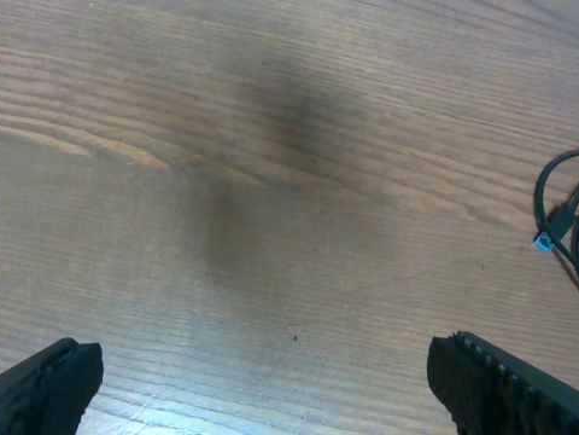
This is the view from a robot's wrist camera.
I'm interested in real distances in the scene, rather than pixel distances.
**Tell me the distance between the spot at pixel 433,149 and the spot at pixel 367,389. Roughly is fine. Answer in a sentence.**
Going straight from the spot at pixel 433,149 to the spot at pixel 367,389 covers 20 centimetres.

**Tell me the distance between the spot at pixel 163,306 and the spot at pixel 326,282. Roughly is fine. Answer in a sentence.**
Going straight from the spot at pixel 163,306 to the spot at pixel 326,282 covers 12 centimetres.

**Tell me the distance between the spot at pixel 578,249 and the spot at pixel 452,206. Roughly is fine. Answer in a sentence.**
Going straight from the spot at pixel 578,249 to the spot at pixel 452,206 covers 11 centimetres.

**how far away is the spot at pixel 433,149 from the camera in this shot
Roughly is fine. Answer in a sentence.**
The distance between the lens and the spot at pixel 433,149 is 34 centimetres.

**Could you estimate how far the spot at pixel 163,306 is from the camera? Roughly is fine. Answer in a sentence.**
The camera is separated from the spot at pixel 163,306 by 27 centimetres.

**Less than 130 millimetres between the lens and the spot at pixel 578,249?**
no

